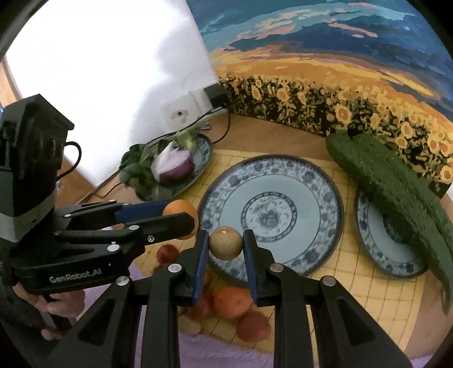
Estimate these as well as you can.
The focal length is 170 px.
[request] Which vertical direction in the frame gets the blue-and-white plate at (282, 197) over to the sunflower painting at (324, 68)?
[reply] up
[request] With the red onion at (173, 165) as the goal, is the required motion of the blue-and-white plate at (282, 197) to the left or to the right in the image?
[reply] left
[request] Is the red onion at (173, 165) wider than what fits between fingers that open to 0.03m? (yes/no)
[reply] yes
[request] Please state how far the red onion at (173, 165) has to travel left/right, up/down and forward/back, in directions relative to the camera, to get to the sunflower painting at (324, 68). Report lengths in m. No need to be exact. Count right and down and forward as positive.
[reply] 0.21, -0.13, -0.08
